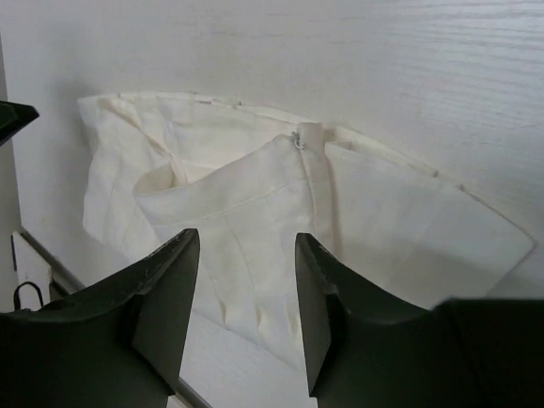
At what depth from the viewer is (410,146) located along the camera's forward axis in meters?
0.22

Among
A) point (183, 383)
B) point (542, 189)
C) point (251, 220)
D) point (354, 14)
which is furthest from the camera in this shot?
point (183, 383)

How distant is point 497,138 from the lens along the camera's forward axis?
192mm

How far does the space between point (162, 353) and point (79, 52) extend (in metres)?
0.48

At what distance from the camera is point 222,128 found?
0.31 metres

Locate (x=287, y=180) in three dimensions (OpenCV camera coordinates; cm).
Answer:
(1.1, -1.6, 25.1)

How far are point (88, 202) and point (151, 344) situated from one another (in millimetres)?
454

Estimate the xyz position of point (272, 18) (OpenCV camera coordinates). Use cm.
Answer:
(0.1, -13.4, 26.4)

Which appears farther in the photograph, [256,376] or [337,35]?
[256,376]

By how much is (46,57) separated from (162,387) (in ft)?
1.93

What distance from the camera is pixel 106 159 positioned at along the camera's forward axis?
1.437ft

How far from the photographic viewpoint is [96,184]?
46.2 cm

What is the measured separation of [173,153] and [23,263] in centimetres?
62.3

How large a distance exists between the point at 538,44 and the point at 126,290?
0.677 feet

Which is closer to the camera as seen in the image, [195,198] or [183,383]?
[195,198]

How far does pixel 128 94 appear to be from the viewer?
0.40 m

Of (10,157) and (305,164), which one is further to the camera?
(10,157)

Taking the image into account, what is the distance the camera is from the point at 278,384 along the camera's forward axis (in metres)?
0.33

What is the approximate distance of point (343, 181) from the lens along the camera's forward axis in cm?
24.7

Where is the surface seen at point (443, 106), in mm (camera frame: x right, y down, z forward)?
(95, -54, 204)

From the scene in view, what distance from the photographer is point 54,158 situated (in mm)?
575

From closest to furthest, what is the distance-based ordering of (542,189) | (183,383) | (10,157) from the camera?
(542,189) < (183,383) < (10,157)

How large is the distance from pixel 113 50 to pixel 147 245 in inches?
8.84
